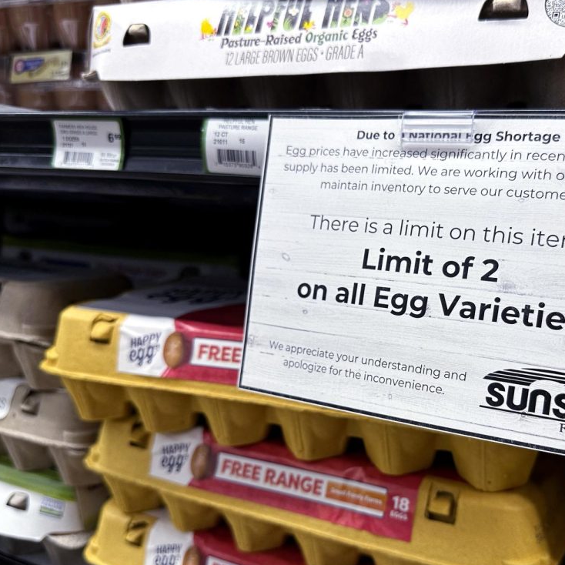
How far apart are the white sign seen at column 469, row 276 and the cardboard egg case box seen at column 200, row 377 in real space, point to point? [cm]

20.8 centimetres.

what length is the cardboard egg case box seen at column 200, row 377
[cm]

31.4 centimetres.

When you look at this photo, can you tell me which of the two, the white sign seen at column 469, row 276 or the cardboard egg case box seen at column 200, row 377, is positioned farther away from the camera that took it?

The cardboard egg case box.

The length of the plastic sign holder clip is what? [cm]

3.3 centimetres.

